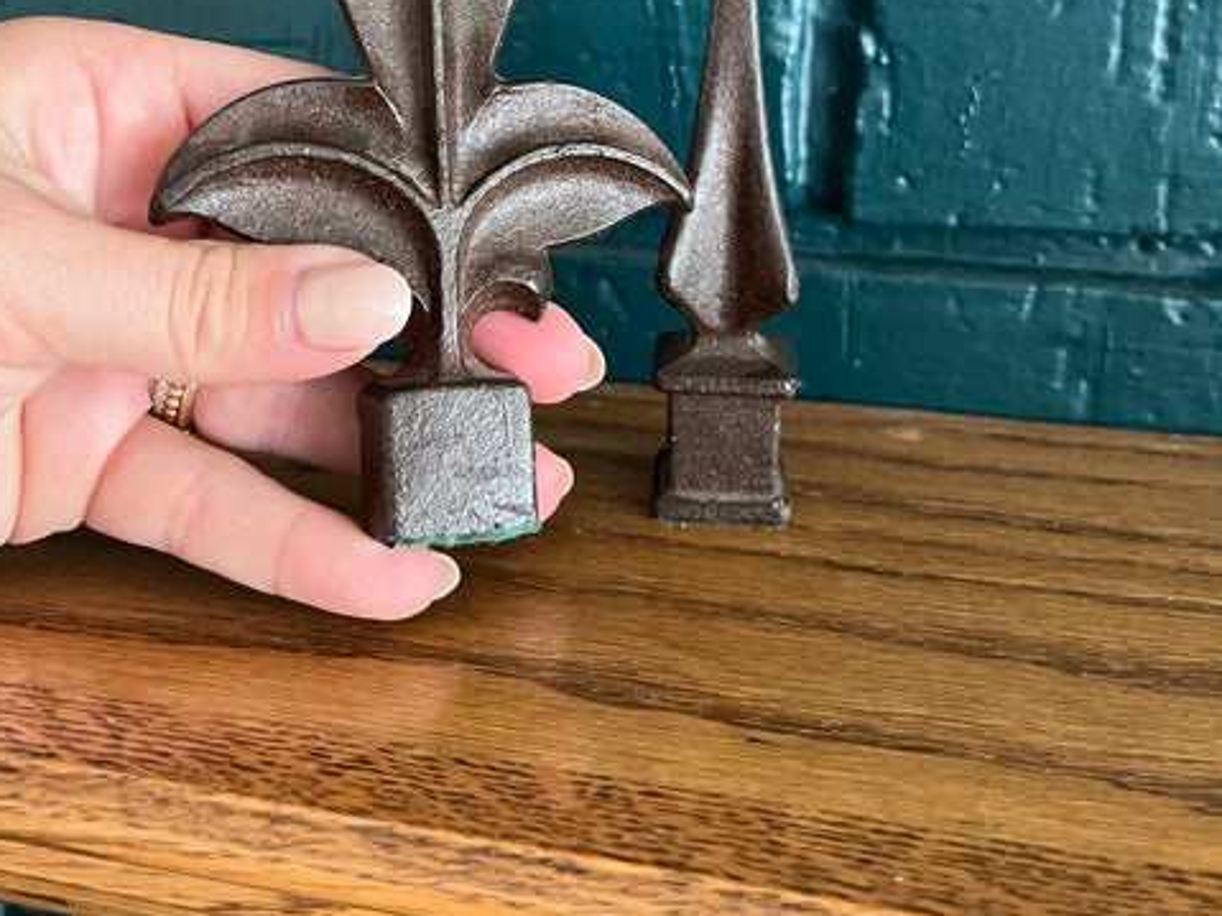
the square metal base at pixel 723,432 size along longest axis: 3.1cm.
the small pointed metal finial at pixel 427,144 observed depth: 28.8cm.
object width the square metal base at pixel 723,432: 1.9cm.
